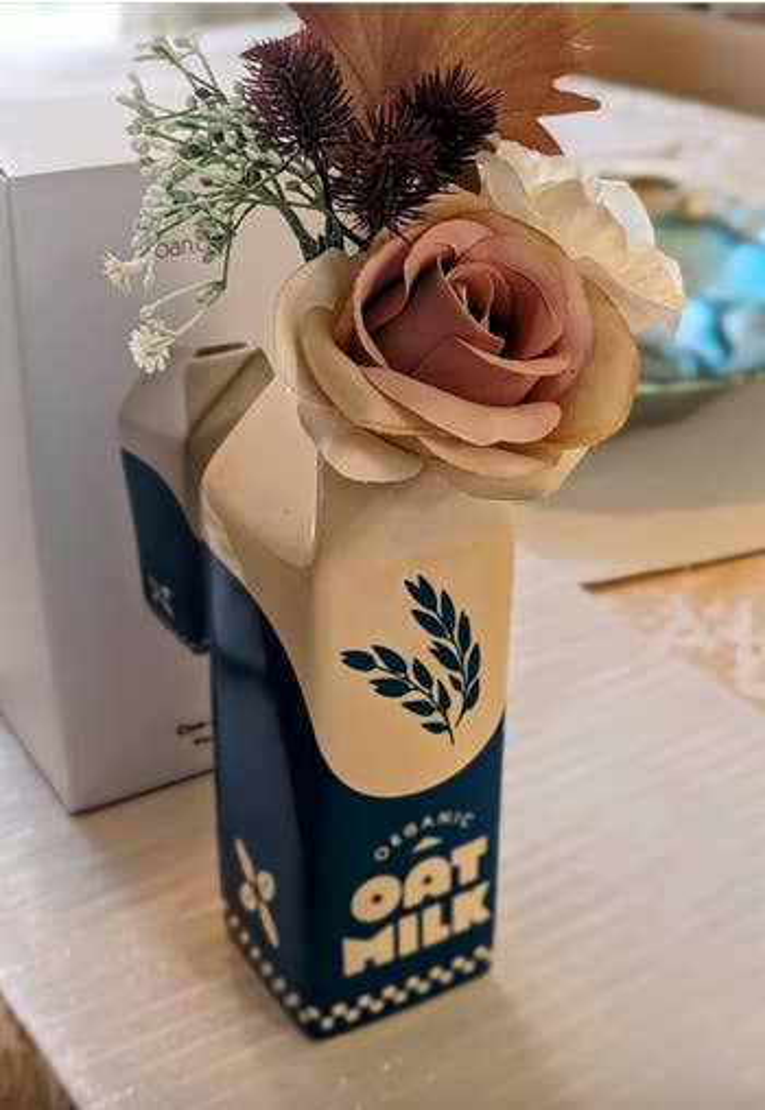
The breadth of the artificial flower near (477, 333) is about 10.2 cm.
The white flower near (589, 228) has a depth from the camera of 60.9 cm.
